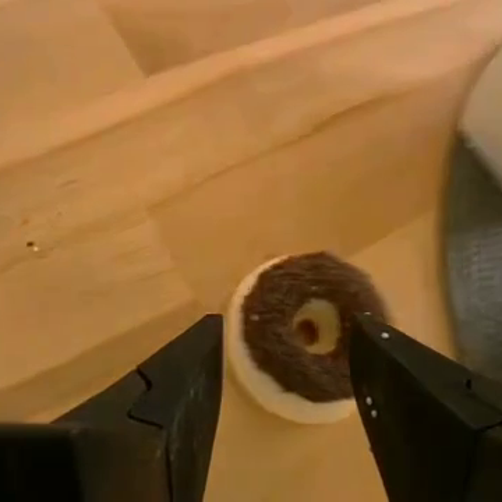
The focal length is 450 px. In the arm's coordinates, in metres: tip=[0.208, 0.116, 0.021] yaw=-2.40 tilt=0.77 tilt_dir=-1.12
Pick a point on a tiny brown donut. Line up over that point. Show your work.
Tiny brown donut: pixel (285, 354)
Spot straight below the gripper: (253, 345)
Offset right in the image ~ 0.007 m
Offset up in the image ~ -0.003 m
Image right, in the arm's axes = (cos(yaw), sin(yaw)) = (cos(-2.40), sin(-2.40)) = (-0.737, -0.675)
Image up, in the arm's axes = (-sin(yaw), cos(yaw)) = (0.675, -0.737)
Move = offset right * image right + offset up * image up = 0.007 * (-0.737, -0.675) + (-0.003) * (0.675, -0.737) = (-0.007, -0.003) m
New position = tip + move = (0.208, 0.116) + (-0.007, -0.003) = (0.201, 0.113) m
Length of the move = sqrt((-0.007)**2 + (-0.003)**2) = 0.008 m
Lined up to begin with (within 0.02 m)? 0.008 < 0.02, so yes
